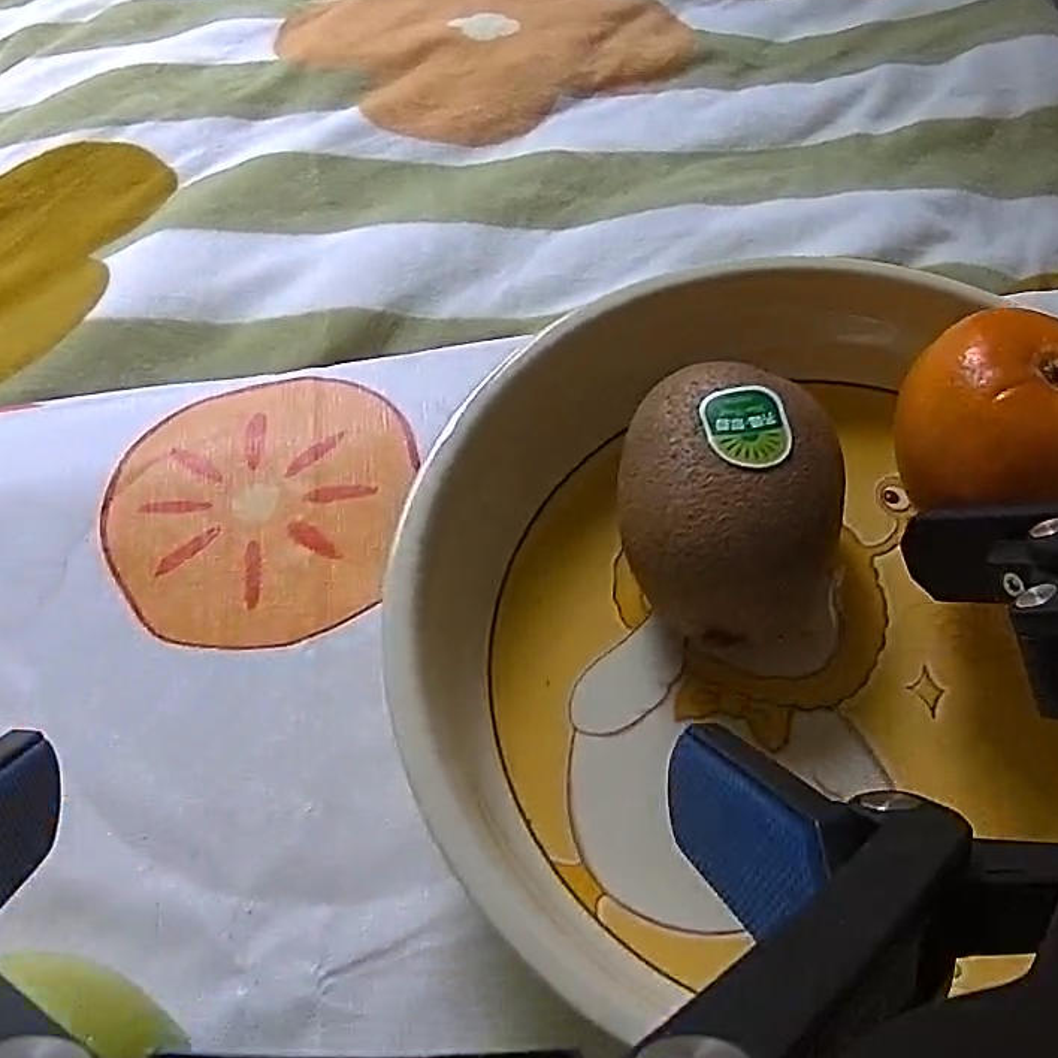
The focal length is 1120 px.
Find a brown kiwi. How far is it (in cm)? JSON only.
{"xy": [735, 552], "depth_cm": 20.8}
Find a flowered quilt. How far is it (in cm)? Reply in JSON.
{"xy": [212, 106], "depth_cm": 70.4}
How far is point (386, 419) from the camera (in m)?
0.286
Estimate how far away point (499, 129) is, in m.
0.662
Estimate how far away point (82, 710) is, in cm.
24.2
